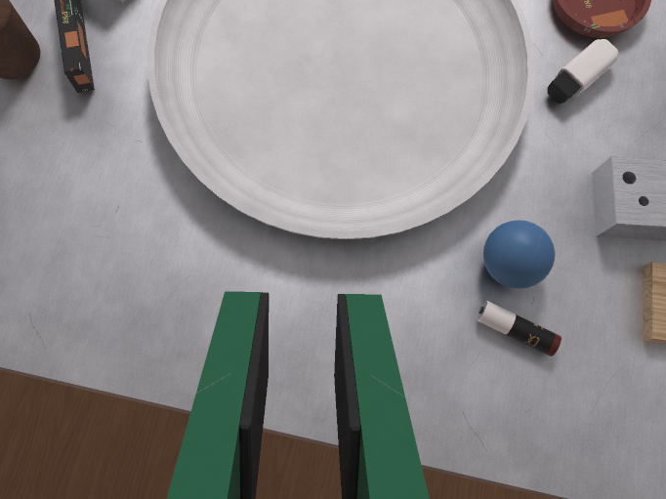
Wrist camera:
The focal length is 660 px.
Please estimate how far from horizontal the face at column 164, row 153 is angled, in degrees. 0
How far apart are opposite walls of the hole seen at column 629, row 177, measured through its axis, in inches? 0.3
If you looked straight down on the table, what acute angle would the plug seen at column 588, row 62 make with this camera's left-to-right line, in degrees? 42
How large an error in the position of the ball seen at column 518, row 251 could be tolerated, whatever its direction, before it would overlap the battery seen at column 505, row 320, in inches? 0.5
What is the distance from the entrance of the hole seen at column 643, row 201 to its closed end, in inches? 0.3
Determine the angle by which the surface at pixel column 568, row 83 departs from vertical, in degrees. 89
